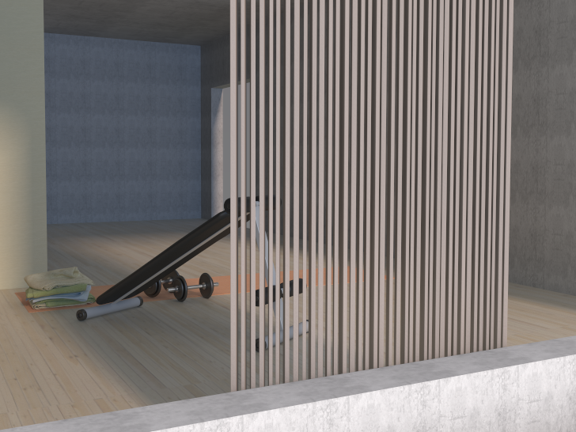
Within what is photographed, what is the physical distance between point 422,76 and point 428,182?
369 millimetres

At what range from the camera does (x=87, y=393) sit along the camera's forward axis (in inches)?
112

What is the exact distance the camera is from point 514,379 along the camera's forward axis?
2338 mm

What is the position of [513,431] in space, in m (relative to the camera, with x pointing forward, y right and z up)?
(2.35, 0.75, -0.72)

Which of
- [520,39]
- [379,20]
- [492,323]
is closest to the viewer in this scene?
[379,20]

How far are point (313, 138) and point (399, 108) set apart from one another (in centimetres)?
34

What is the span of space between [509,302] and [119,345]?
2.57m

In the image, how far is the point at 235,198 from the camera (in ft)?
6.71

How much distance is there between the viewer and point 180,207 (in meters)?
11.2

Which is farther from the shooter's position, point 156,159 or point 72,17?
point 156,159

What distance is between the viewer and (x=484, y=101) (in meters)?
2.47

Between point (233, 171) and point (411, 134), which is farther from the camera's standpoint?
point (411, 134)

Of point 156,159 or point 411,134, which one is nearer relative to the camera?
point 411,134

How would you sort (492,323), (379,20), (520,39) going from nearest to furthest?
(379,20), (492,323), (520,39)

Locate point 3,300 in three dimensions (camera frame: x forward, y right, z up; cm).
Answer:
(470, -190, -56)

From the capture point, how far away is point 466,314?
2501 mm

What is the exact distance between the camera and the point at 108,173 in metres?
10.6

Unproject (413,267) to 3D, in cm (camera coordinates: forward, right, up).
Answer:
(237, 42, -17)

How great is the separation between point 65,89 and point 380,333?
29.4 feet

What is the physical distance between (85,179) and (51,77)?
156cm

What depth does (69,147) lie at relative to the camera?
33.9 feet

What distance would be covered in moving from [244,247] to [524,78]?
3844mm

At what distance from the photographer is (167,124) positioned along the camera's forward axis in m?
11.0
